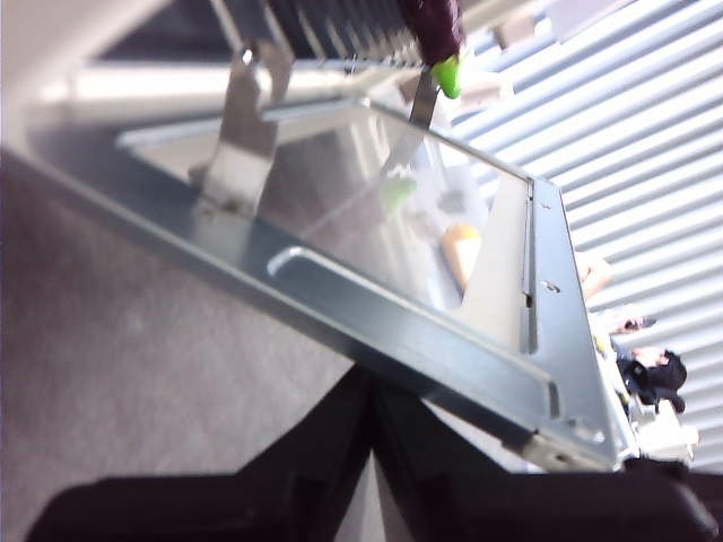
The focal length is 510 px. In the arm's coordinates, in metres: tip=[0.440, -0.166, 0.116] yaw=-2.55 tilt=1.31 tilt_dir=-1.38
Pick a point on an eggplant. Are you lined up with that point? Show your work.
Eggplant: pixel (437, 23)
Where the gripper would land, going straight down: (374, 394)
Error right in the picture ≈ 0.030 m
Error up in the picture ≈ 0.238 m
Picture right, in the arm's axes = (cos(yaw), sin(yaw)) = (cos(-2.55), sin(-2.55)) = (-0.830, -0.558)
Picture up, in the arm's axes = (-sin(yaw), cos(yaw)) = (0.558, -0.830)
Move = error right * picture right + error up * picture up = 0.030 * (-0.830, -0.558) + 0.238 * (0.558, -0.830) = (0.108, -0.214) m
Goal = tip + move = (0.440, -0.166) + (0.108, -0.214) = (0.548, -0.380) m
Distance to move = sqrt(0.108^2 + (-0.214)^2) = 0.240 m
Lined up (within 0.02 m)? 0.240 >= 0.02, so no
